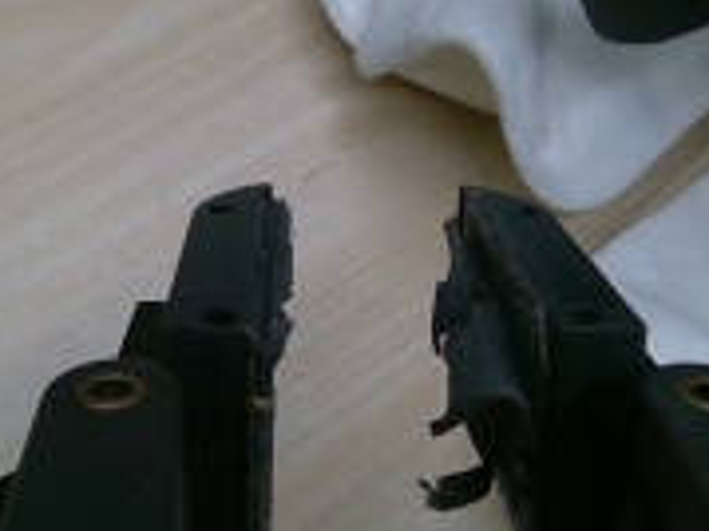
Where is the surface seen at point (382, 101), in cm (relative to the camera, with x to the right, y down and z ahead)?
(0.6, -3.6, 18.4)

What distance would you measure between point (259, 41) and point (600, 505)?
5.47 inches

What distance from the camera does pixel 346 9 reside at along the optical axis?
0.185 m

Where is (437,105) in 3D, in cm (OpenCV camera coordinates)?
(1.8, -3.5, 18.7)

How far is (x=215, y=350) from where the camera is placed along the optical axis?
0.064m

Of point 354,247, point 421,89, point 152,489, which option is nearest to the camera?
point 152,489

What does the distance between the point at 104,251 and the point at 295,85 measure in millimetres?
56

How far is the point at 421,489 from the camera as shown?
5.71 inches

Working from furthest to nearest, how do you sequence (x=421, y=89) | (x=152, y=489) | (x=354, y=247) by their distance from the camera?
(x=421, y=89) → (x=354, y=247) → (x=152, y=489)

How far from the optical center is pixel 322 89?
182 mm

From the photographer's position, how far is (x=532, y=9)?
0.590ft

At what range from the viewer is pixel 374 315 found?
159 millimetres

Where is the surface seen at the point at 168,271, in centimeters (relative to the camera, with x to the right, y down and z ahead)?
(-3.4, 0.1, 15.4)

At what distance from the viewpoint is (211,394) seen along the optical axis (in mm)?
65

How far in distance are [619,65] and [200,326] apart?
146mm

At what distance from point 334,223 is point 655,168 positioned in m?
0.075

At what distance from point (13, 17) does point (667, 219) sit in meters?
0.143

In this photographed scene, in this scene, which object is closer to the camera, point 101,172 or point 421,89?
point 101,172

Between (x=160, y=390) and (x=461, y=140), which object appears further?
(x=461, y=140)

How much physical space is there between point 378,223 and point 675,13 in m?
0.064

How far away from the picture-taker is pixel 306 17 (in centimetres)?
19.2

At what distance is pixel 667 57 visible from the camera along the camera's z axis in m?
0.190

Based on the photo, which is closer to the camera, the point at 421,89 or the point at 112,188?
the point at 112,188
